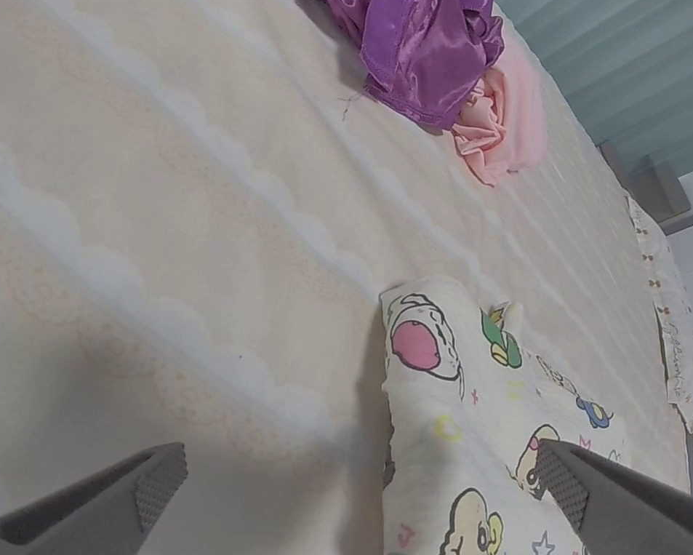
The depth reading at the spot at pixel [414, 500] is 120 mm.
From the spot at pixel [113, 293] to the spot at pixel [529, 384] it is 208 mm.
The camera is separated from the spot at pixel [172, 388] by 117 mm.
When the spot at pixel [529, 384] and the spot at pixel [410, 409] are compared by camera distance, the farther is the spot at pixel [529, 384].
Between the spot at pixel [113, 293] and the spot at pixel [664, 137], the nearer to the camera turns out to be the spot at pixel [113, 293].
